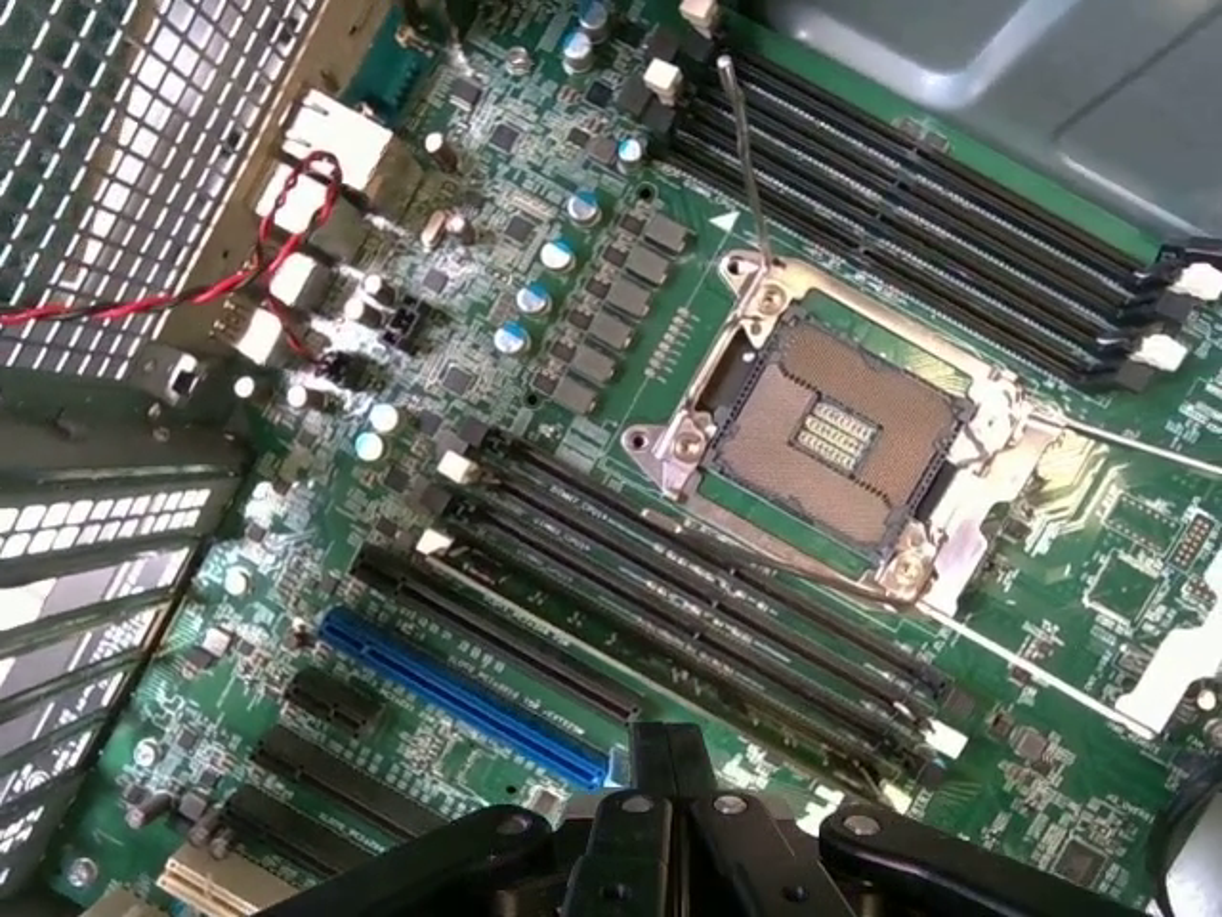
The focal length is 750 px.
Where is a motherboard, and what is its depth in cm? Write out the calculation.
Location: (860, 505)
Opposite edges: (258, 457), (1207, 457)
Span in the image = 1207 - 258 = 949 px
Physical span ≈ 27.0 cm
Distance = focal length * physical span / span in the image = 750 * 27.0 / 949 = 21.3 cm
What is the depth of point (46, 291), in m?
0.148
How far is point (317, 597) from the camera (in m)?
0.220
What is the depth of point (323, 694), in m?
0.212
